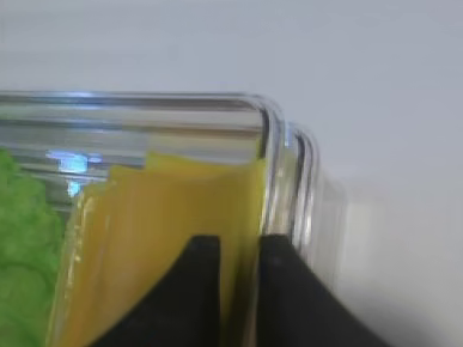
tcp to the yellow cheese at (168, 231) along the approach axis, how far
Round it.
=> 0.05 meters
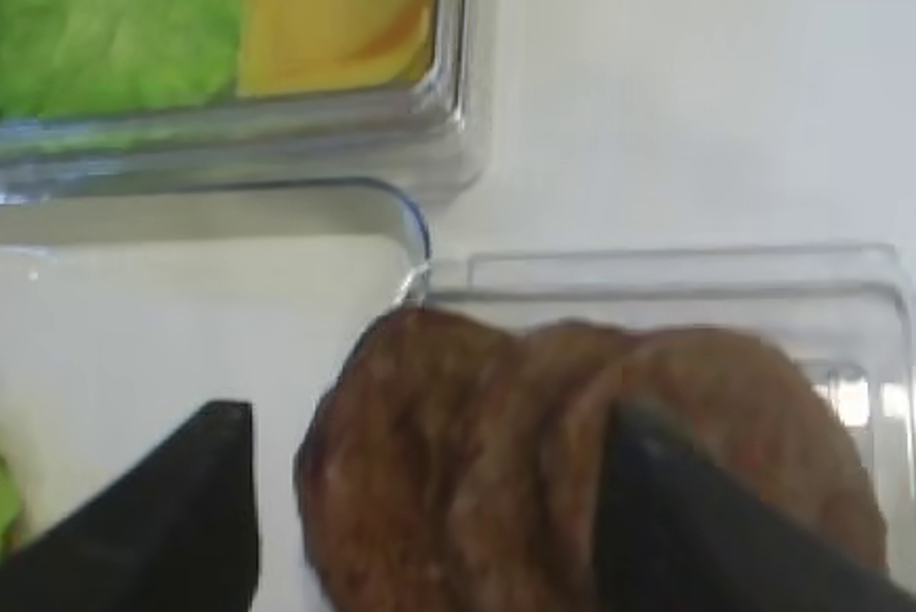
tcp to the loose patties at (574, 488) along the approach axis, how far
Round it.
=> 0.11 meters
